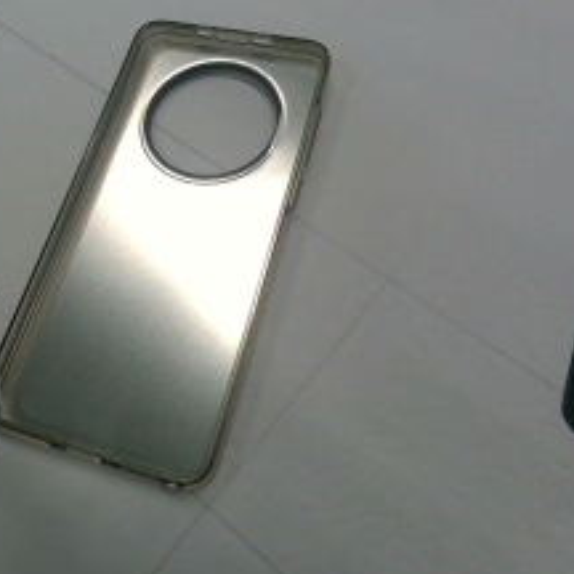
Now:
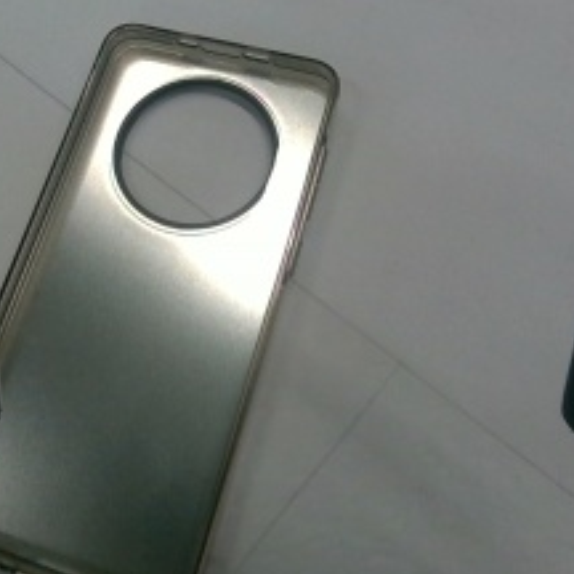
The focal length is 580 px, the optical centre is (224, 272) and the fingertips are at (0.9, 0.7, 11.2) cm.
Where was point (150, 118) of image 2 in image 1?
[173, 96]
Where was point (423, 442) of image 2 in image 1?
[412, 341]
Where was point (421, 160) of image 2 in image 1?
[401, 119]
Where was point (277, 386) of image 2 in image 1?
[285, 299]
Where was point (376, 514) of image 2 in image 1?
[371, 401]
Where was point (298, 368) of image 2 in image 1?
[302, 284]
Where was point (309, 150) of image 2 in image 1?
[305, 114]
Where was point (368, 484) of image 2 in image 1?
[364, 377]
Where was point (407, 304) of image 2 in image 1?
[393, 231]
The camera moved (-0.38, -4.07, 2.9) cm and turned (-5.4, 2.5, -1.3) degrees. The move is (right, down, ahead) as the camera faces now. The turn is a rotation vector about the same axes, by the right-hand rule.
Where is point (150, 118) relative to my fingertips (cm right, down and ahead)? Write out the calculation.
Same point in image 1: (173, 96)
Lens distortion: small
Without the rotation = (173, 96) rotated by (5.4, -2.5, 1.3) degrees = (150, 32)
Disparity in y = 32 − 118 = -86 px
Pixels from centre = 32 − 272 = -240 px
Depth = (focal length × move down − pixels from centre × move ahead) ÷ disparity = (580 × (-4.07) − (-240) × 2.9) ÷ (-86) = (-2360.6 − (-696)) ÷ (-86) = -1664.6 ÷ (-86) = 19.4 cm
Right of the camera = (x − centre x) × depth ÷ focal length = (150 − 224) × 19.4 ÷ 580 = -2.5 cm
Down from the camera = (y − centre y) × depth ÷ focal length = (118 − 272) × 19.4 ÷ 580 = -5.2 cm
Offset = (right, down, depth) − fingertips = (-2.5, -5.2, 19.4) − (0.9, 0.7, 11.2) = (-3.4, -5.9, 8.2) cm
Would the fingertips close on that exact spot? no
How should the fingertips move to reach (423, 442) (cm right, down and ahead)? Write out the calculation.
Same point in image 1: (412, 341)
Lens distortion: small
Without the rotation = (412, 341) rotated by (5.4, -2.5, 1.3) degrees = (382, 289)
Disparity in y = 289 − 442 = -153 px
Pixels from centre = 289 − 272 = 17 px
Depth = (focal length × move down − pixels from centre × move ahead) ÷ disparity = (580 × (-4.07) − 17 × 2.9) ÷ (-153) = (-2360.6 − 49.3) ÷ (-153) = -2409.9 ÷ (-153) = 15.8 cm
Right of the camera = (x − centre x) × depth ÷ focal length = (423 − 224) × 15.8 ÷ 580 = 5.4 cm
Down from the camera = (y − centre y) × depth ÷ focal length = (442 − 272) × 15.8 ÷ 580 = 4.6 cm
Offset = (right, down, depth) − fingertips = (5.4, 4.6, 15.8) − (0.9, 0.7, 11.2) = (4.5, 3.9, 4.6) cm
Would the fingertips close on that exact spot? no
